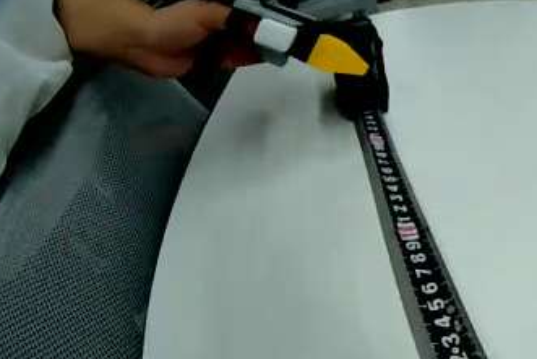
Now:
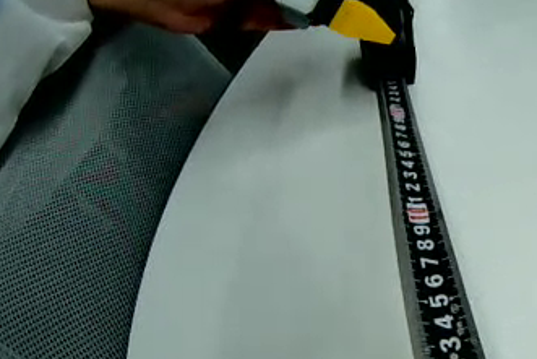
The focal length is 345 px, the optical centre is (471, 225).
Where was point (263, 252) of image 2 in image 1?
[265, 278]
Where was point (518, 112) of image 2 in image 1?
[486, 130]
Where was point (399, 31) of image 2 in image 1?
[372, 63]
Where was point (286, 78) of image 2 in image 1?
[262, 111]
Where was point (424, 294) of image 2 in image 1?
[422, 300]
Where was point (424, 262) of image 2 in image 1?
[419, 272]
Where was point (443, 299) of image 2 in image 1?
[440, 303]
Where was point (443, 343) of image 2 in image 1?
[445, 340]
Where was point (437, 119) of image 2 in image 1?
[413, 142]
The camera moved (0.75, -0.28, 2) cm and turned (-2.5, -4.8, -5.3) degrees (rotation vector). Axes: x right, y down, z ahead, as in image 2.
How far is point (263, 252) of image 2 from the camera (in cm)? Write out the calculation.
Same point in image 1: (265, 278)
Lens distortion: too large to triangulate
Depth by eye ≈ 17.0 cm
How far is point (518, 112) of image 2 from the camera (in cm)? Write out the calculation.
Same point in image 1: (486, 130)
Lens distortion: small
Corrected for the turn = (486, 130) rotated by (2.5, 4.8, 5.3) degrees = (525, 116)
Disparity in x = 525 − 518 = 7 px, too small to triangulate
Depth by eye ≈ 23.8 cm
